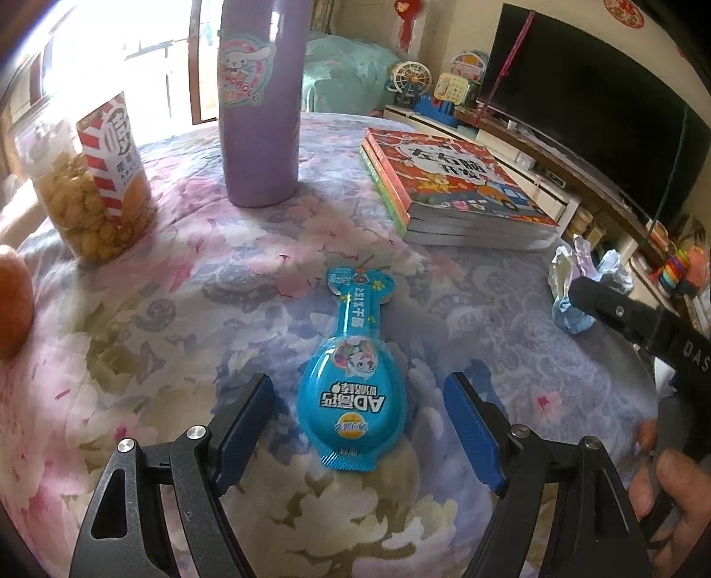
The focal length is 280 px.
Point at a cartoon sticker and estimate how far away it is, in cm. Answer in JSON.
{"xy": [354, 356], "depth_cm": 12.0}
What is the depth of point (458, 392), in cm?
9.5
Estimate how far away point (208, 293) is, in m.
0.147
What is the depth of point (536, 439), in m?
0.063
